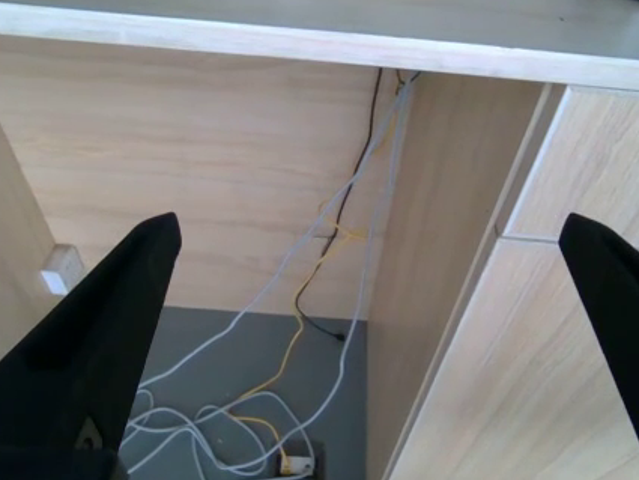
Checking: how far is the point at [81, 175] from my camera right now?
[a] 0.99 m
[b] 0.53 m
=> a
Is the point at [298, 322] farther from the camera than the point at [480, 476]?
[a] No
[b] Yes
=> b
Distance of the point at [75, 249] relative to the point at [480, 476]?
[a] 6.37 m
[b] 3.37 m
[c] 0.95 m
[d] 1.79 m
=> c
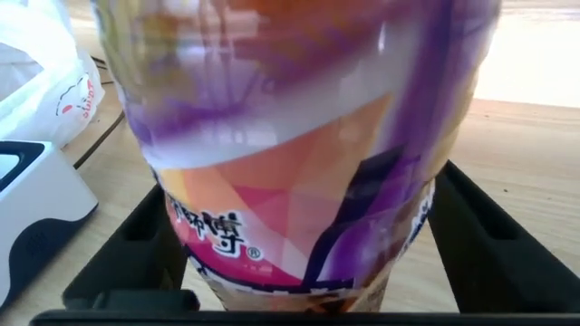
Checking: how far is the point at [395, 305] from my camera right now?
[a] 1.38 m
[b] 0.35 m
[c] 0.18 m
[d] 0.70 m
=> c
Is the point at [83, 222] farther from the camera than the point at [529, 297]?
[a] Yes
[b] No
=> a
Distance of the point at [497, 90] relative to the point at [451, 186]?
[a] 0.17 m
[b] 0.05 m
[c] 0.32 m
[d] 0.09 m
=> c
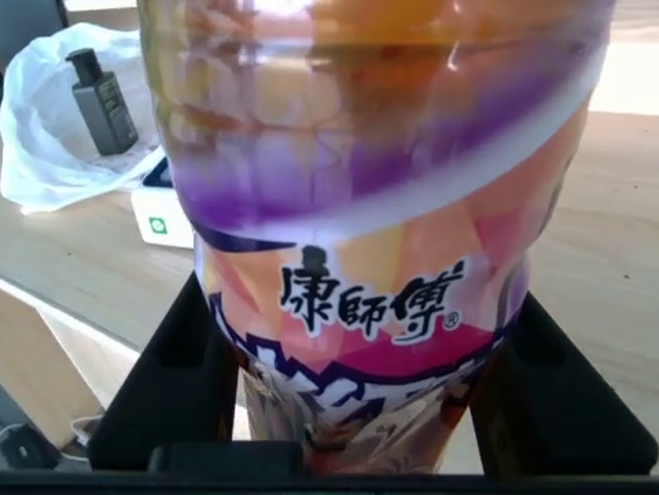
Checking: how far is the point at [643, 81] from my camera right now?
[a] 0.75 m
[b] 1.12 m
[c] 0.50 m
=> c
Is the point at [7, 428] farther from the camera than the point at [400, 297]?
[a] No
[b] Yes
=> b
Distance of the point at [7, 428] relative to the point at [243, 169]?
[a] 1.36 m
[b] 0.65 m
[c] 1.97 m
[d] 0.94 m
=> c
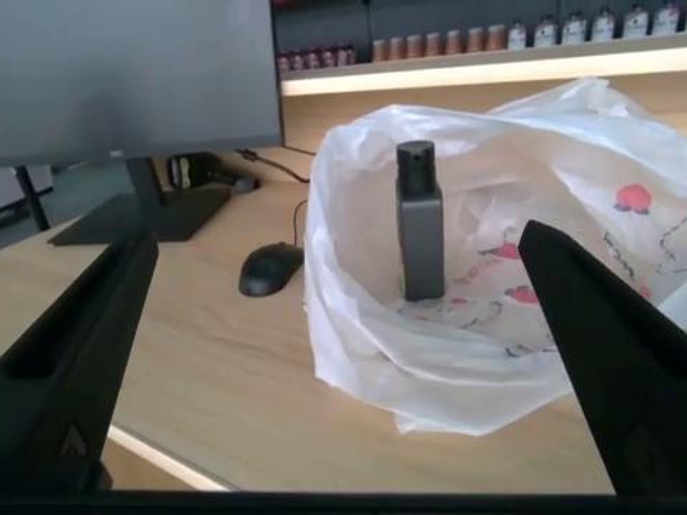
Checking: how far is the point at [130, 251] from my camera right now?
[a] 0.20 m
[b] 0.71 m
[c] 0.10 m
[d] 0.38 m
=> c
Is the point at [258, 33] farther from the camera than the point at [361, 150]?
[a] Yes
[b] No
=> a
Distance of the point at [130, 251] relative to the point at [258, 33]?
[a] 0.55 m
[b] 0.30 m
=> a
